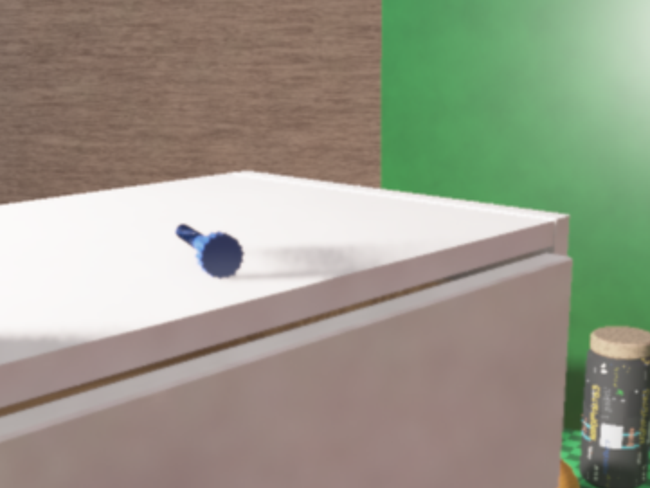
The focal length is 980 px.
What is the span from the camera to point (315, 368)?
0.940 ft

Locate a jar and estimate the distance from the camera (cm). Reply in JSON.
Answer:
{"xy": [618, 407], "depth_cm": 89.2}

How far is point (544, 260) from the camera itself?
37.9 cm

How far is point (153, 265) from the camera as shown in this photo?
32.3cm

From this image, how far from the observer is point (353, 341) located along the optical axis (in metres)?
0.297

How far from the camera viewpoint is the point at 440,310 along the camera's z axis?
326 millimetres

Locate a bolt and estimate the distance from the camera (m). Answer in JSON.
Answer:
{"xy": [213, 251], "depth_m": 0.301}

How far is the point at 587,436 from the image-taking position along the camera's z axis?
91.9 centimetres

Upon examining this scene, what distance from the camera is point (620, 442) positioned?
0.898 m

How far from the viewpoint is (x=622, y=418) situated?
2.932 feet
